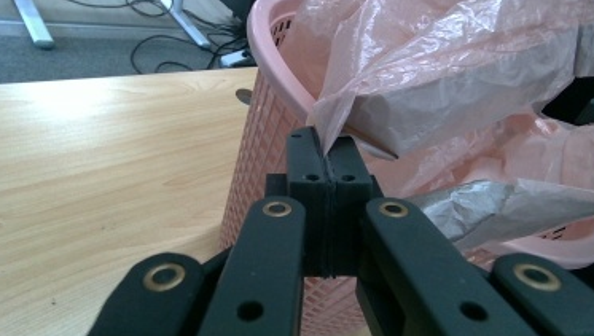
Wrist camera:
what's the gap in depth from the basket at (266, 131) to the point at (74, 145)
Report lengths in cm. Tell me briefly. About 18.6 cm further away.
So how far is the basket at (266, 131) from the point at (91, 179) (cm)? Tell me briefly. I get 26.7 cm.
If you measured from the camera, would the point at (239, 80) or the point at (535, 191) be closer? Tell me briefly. That's the point at (535, 191).
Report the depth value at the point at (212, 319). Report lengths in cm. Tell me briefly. The depth is 5.0 cm.
